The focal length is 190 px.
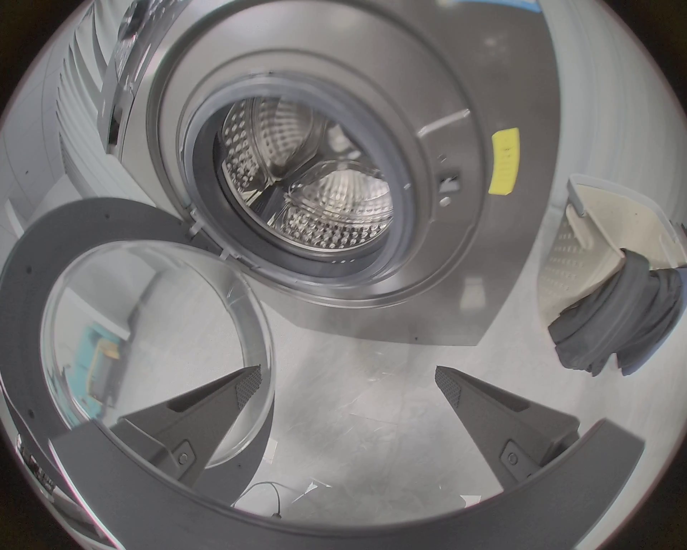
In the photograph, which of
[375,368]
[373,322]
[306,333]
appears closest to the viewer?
[373,322]

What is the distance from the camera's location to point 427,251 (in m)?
0.21

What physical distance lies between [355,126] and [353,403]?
58.2 cm

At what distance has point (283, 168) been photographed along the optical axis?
48.2cm

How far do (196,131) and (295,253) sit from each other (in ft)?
0.91

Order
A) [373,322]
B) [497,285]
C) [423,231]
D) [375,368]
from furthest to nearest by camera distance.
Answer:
[375,368] → [373,322] → [497,285] → [423,231]

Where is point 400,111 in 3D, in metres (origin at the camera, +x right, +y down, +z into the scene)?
(0.042, -0.120, 0.107)

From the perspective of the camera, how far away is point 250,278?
0.41 m

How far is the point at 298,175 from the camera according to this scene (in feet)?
1.60

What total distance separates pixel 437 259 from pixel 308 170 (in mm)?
430

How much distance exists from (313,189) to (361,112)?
0.43 m

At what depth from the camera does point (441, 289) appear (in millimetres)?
253

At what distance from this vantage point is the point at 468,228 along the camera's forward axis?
6.43 inches

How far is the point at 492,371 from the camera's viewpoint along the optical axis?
36.4 cm

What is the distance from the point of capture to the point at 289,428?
46.3 centimetres

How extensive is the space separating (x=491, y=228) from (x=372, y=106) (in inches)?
6.09

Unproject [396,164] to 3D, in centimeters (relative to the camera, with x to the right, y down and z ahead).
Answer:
(4.5, -9.3, 14.0)

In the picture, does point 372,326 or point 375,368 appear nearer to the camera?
point 372,326

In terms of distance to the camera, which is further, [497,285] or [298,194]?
[298,194]

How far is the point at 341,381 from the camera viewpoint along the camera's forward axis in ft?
1.67

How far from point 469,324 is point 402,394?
0.26 meters

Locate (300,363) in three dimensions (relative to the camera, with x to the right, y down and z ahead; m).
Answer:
(-0.148, 0.307, 0.598)

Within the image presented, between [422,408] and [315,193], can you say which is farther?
[315,193]
